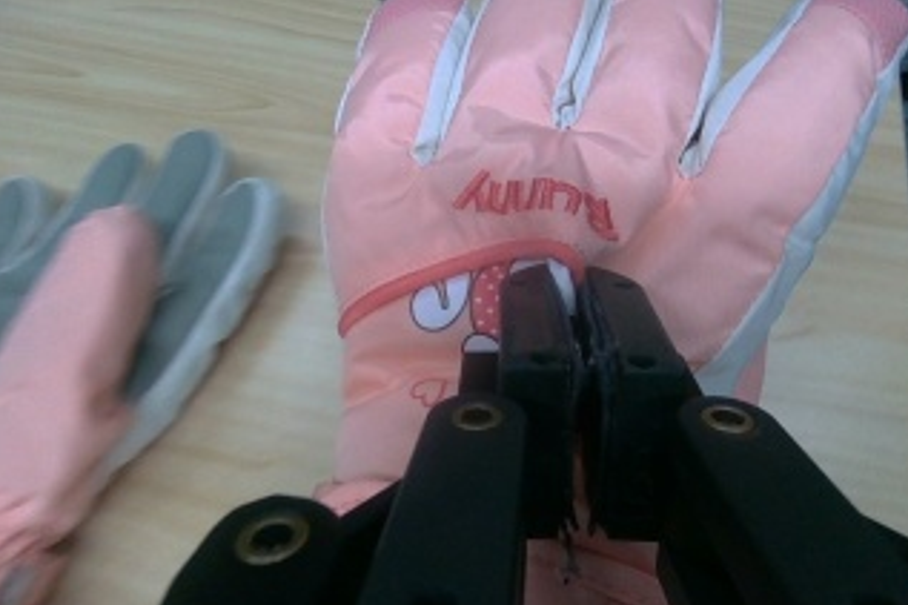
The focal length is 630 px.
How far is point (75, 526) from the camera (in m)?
0.194
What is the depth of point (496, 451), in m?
0.066
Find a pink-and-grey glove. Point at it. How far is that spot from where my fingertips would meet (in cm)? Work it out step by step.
Where the fingertips would meet: pixel (552, 328), depth ≈ 11.2 cm
Pink-and-grey glove: pixel (542, 139), depth ≈ 11.8 cm
Forward = object depth - fingertip depth = 11.8 - 11.2 = 0.6 cm
Right of the fingertips ≈ -0.1 cm
Down from the fingertips ≈ -3.6 cm
Distance = √(forward² + right² + down²) = √(0.6² + (-0.1)² + (-3.6)²) = 3.7 cm
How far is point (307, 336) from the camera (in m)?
0.237
